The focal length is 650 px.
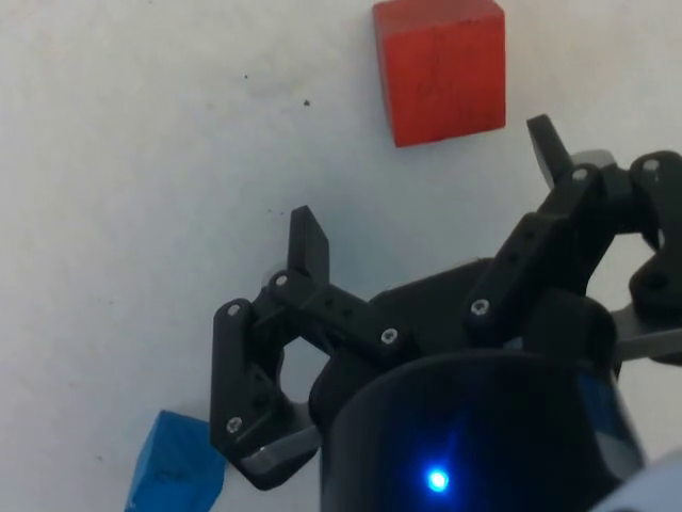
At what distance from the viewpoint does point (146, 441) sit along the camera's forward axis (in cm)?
44.6

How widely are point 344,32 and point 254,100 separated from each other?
0.179 ft

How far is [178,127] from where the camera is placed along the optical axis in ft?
1.07

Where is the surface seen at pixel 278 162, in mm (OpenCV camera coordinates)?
(-34, -55, 339)

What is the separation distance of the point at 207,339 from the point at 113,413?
9.0 centimetres

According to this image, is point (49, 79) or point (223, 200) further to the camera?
point (223, 200)

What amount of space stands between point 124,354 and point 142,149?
0.460 ft

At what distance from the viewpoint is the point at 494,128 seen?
282mm

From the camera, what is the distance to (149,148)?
0.33m

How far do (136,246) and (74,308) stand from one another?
59mm

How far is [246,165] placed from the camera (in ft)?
1.11

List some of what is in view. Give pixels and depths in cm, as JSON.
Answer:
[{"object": "blue cube", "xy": [174, 463], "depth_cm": 40.6}, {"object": "red cube", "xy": [440, 68], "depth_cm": 26.6}]

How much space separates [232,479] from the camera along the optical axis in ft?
1.57

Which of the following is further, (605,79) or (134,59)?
(605,79)

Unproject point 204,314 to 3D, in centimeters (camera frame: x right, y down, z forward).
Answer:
(-8.4, 2.8, 39.1)

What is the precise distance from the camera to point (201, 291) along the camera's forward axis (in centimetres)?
38.2

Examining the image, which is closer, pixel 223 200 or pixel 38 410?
pixel 223 200

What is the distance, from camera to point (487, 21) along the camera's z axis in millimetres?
257
